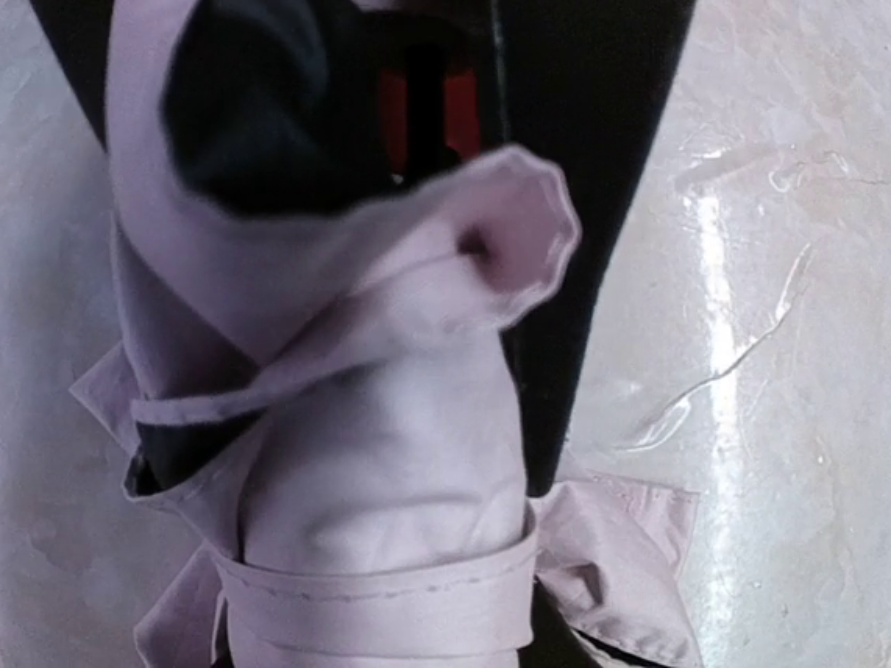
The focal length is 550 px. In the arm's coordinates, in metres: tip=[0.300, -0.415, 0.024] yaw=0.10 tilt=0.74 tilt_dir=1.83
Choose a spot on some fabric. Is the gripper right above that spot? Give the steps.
Fabric: at (365, 520)
Spot straight below the gripper: (412, 549)
Error right in the image ≈ 0.004 m
Error up in the image ≈ 0.016 m
Image right, in the arm's axes = (cos(yaw), sin(yaw)) = (cos(0.10), sin(0.10)) = (0.995, 0.100)
Image up, in the arm's axes = (-sin(yaw), cos(yaw)) = (-0.100, 0.995)
Move = error right * image right + error up * image up = 0.004 * (0.995, 0.100) + 0.016 * (-0.100, 0.995) = (0.002, 0.016) m
New position = tip + move = (0.300, -0.415) + (0.002, 0.016) = (0.302, -0.399) m
Length of the move = sqrt(0.002^2 + 0.016^2) = 0.016 m
Lined up (within 0.02 m)? 0.016 < 0.02, so yes
